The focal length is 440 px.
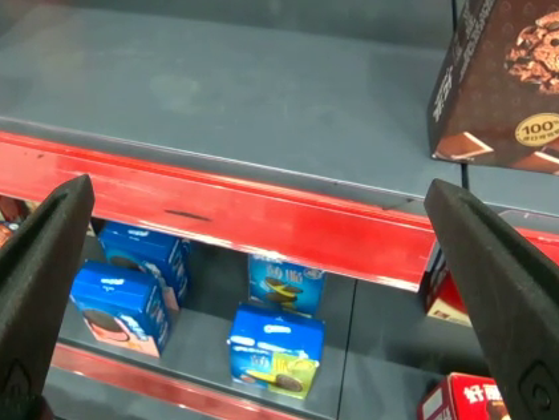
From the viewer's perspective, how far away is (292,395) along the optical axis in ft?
1.720

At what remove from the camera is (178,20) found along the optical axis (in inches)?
12.76

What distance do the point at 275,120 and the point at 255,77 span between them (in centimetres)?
4.4

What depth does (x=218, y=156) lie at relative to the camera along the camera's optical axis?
0.232 meters

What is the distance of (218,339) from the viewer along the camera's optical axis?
58.1 cm

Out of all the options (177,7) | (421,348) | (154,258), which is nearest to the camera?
(177,7)

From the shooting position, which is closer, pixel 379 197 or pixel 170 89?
pixel 379 197

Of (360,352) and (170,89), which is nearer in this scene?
(170,89)

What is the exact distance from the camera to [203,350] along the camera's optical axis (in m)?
0.572

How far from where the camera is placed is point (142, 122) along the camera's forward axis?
0.813ft

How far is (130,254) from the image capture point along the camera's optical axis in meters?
0.502

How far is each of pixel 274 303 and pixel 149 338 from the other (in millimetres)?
171

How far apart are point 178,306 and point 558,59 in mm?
513

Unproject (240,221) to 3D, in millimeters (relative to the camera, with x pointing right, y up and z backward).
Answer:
(-22, -6, -238)

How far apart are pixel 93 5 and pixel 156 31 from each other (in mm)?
73

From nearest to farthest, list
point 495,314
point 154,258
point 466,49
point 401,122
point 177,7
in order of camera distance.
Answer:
point 495,314 < point 466,49 < point 401,122 < point 177,7 < point 154,258

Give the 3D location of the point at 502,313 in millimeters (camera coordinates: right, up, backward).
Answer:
(45, -21, -93)

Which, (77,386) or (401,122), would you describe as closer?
(401,122)

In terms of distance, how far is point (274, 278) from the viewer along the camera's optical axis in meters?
0.555

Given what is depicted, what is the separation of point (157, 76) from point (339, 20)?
0.475 feet

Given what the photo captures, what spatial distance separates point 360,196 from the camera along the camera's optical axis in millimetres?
223

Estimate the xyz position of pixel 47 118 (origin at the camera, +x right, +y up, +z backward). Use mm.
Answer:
(-140, 55, -247)

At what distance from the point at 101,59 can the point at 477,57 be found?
233mm
